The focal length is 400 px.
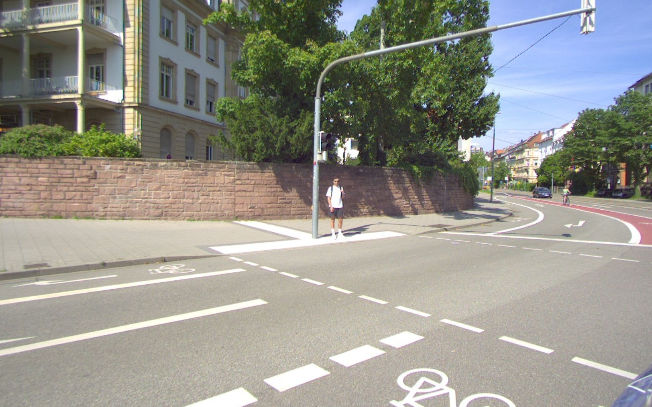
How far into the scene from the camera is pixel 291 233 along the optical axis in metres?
12.9

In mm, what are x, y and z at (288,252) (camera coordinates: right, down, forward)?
(-920, 1139, 9738)

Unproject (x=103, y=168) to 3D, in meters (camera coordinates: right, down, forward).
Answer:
(-8.20, -1.26, 14.56)

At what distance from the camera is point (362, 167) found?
61.2ft

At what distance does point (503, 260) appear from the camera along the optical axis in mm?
8730

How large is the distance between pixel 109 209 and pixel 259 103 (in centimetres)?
675

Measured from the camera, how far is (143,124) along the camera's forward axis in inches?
1048

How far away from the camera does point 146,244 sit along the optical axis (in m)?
9.65

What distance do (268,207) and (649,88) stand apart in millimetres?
77657

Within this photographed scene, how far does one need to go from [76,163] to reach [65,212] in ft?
5.88

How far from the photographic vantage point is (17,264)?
7.22 metres

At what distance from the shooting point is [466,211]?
80.4ft

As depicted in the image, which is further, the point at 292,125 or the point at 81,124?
the point at 81,124

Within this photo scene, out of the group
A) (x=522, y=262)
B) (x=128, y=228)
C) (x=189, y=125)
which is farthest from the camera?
(x=189, y=125)

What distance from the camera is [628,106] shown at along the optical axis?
59492 millimetres

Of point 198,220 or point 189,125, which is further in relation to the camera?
point 189,125

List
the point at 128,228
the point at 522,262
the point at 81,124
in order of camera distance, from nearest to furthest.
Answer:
the point at 522,262, the point at 128,228, the point at 81,124

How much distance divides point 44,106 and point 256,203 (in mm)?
19674

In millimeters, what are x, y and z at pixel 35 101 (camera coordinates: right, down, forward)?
(-18232, -6171, 24524)

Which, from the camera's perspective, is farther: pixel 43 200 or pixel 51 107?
pixel 51 107

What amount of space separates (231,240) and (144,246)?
237cm

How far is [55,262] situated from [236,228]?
20.8 feet

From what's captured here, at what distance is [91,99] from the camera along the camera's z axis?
79.5ft
